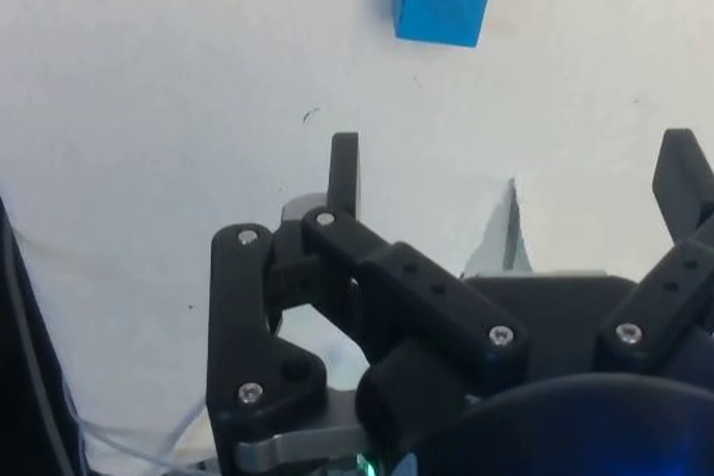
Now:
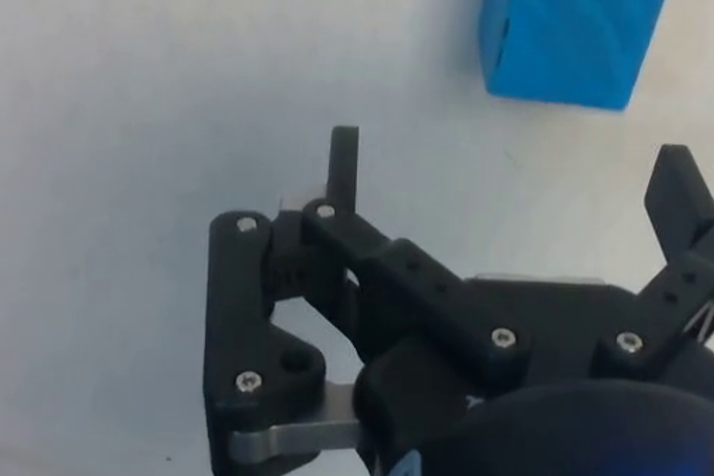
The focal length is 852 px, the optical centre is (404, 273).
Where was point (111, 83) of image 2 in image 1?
[162, 36]
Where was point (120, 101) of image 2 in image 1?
[167, 48]
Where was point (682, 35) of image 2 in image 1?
[516, 4]
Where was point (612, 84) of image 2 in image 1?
[467, 32]
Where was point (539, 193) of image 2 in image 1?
[437, 107]
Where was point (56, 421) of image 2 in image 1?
[110, 282]
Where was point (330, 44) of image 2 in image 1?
[301, 10]
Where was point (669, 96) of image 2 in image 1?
[512, 42]
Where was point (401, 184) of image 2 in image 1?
[348, 102]
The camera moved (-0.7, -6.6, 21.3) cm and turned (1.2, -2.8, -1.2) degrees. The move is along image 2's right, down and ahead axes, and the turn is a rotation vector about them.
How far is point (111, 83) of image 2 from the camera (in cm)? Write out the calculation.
In image 1: (162, 36)
Lens distortion: small
With the camera's turn undone = (162, 36) rotated by (-1.2, 2.8, 1.2) degrees = (212, 53)
Parallax in x = 212 - 111 = 101 px
Pixels from centre = 212 - 404 = -192 px
Depth = (focal length * move right - pixels from centre * move ahead) / parallax = (852 * (-0.7) - (-192) * 21.3) / 101 = (-596.4 - (-4089.6)) / 101 = 3493.2 / 101 = 34.6 cm
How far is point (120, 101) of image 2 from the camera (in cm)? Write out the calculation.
In image 1: (167, 48)
Lens distortion: small
With the camera's turn undone = (167, 48) rotated by (-1.2, 2.8, 1.2) degrees = (217, 65)
Parallax in x = 217 - 120 = 97 px
Pixels from centre = 217 - 404 = -187 px
Depth = (focal length * move right - pixels from centre * move ahead) / parallax = (852 * (-0.7) - (-187) * 21.3) / 97 = (-596.4 - (-3983.1)) / 97 = 3386.7 / 97 = 34.9 cm
